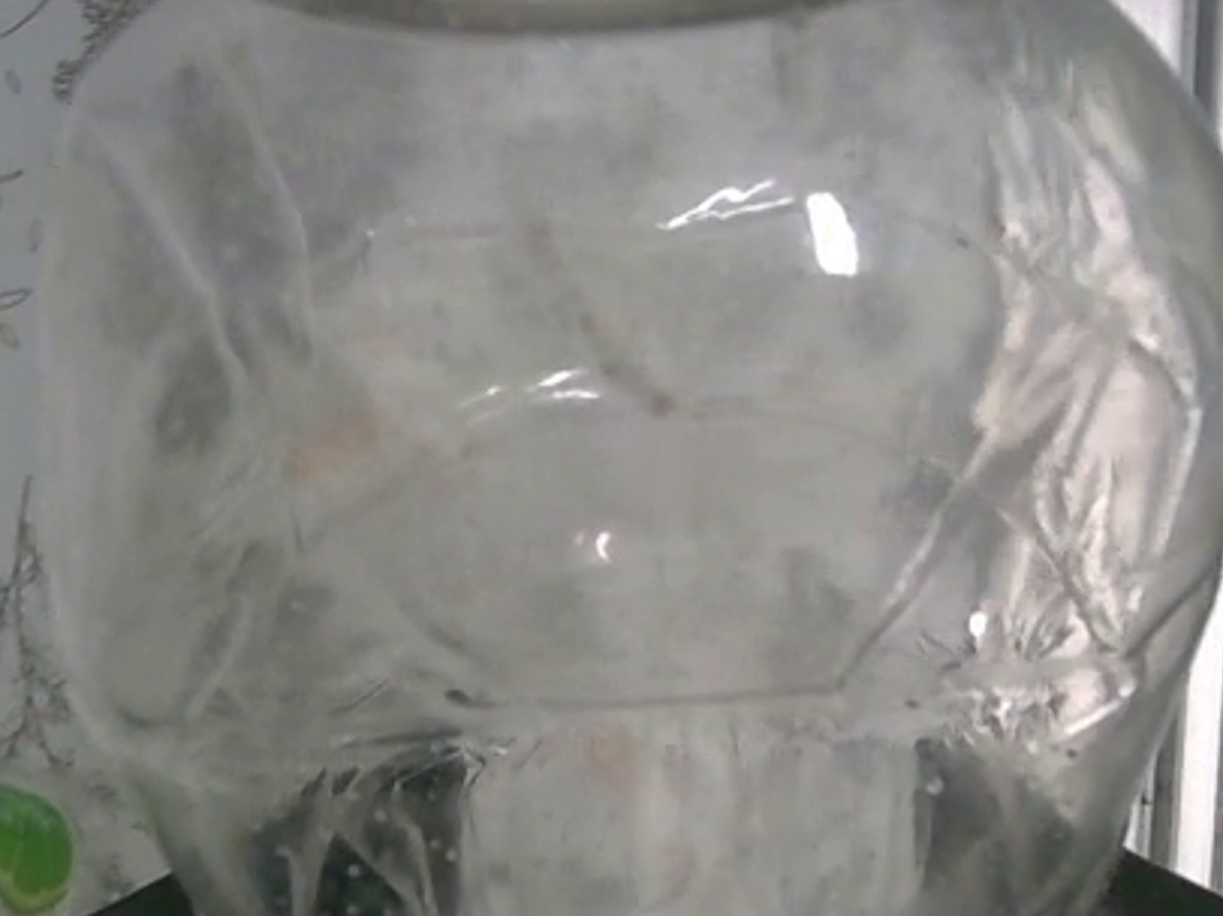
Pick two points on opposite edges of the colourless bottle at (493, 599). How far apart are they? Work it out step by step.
Actual size ≈ 29.5 cm
Opposite edges: (55, 599), (1212, 599)
Size in pixels = 1212 - 55 = 1157 px
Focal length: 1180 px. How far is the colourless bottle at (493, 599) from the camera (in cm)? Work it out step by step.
Distance = focal length · actual size / size in pixels = 1180 · 29.5 / 1157 = 30.1 cm
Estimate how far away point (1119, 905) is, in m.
0.091
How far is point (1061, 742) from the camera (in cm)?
30.9
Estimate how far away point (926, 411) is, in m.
0.314
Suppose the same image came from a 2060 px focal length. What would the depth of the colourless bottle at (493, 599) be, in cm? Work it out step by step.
Distance = focal length · actual size / size in pixels = 2060 · 29.5 / 1157 = 52.5 cm
